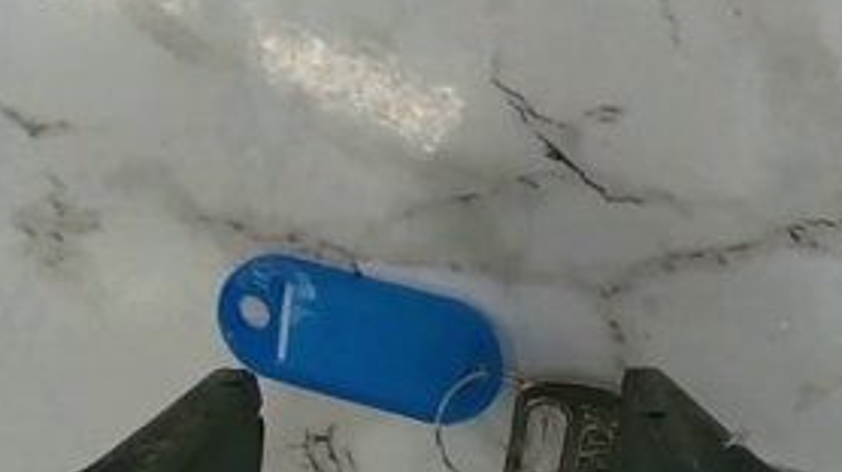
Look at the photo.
| depth to the blue key | 19.1 centimetres. |
| longest extent of the blue key | 4.8 centimetres. |
| the blue key span across | 2.0 centimetres. |
